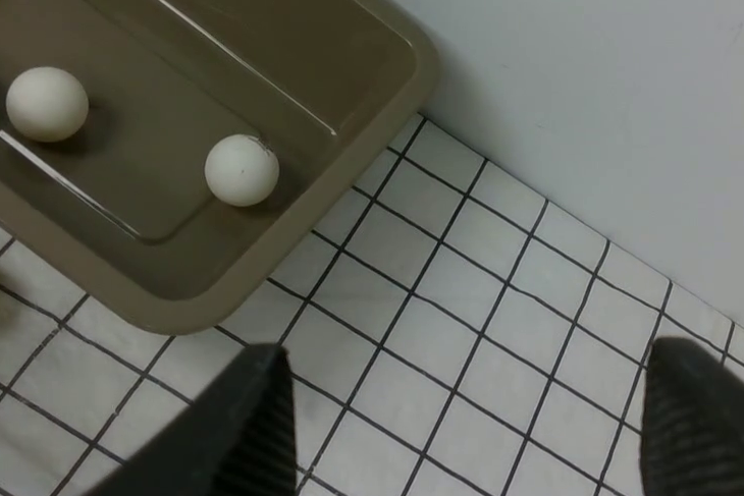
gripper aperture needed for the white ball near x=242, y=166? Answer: Probably around 1.5 in.
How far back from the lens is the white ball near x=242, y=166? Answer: 19.5 in from the camera.
